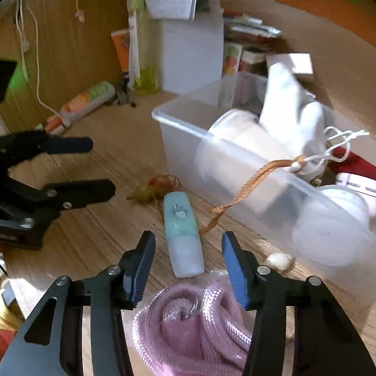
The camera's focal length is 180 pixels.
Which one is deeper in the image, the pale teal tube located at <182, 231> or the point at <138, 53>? The point at <138, 53>
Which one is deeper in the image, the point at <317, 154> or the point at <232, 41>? The point at <232, 41>
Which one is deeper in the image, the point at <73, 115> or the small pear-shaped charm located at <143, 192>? The point at <73, 115>
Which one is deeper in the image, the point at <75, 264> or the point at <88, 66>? The point at <88, 66>
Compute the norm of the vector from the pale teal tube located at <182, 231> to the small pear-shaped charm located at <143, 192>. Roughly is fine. 53 millimeters
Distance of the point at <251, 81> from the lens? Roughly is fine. 190 millimeters
